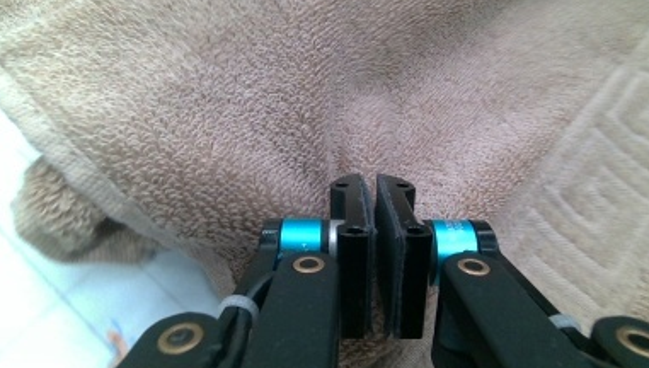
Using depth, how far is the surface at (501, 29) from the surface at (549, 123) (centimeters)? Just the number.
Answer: 6.0
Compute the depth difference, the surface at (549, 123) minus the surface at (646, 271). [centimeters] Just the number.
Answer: 2.1
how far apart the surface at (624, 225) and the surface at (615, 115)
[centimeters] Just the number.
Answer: 4.6
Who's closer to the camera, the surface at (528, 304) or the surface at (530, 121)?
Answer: surface at (528, 304)
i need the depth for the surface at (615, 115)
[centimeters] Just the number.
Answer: 14.0
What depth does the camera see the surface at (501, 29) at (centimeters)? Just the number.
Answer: 16.9
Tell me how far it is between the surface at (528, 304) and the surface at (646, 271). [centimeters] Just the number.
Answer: 8.8
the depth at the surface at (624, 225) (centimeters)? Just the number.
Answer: 12.2
